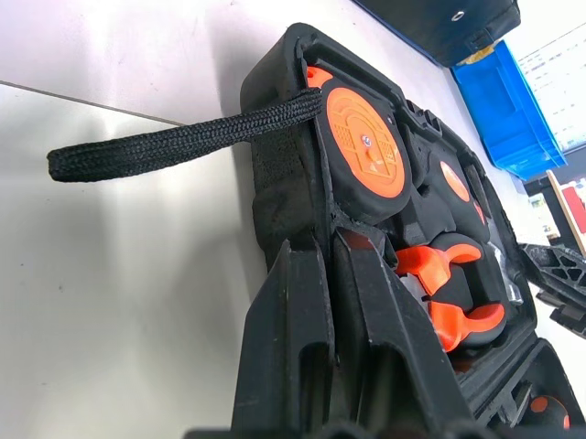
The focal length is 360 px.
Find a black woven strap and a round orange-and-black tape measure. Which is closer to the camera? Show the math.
Black woven strap: pixel (166, 145), depth ≈ 7.7 cm
Round orange-and-black tape measure: pixel (365, 145), depth ≈ 13.0 cm
Compare the depths: 7.7 < 13.0
Closer: black woven strap
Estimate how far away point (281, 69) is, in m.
0.11
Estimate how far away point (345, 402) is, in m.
0.07
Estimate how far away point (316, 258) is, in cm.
7.9
